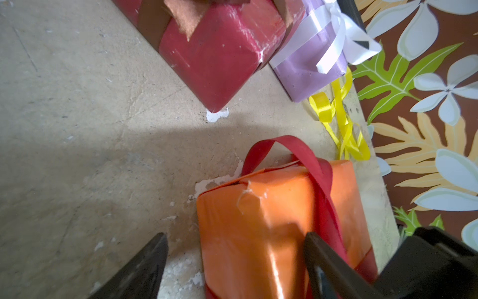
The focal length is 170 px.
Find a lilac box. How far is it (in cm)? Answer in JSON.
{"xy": [302, 81], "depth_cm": 23.9}
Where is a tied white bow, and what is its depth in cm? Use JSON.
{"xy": [327, 14], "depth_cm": 20.6}
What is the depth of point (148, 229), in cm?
11.7
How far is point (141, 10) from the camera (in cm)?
12.2
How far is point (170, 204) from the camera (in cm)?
12.8
